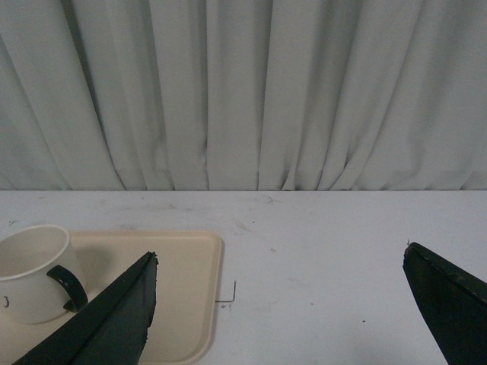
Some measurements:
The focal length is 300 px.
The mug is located 339 millimeters from the end effector's fingertips.
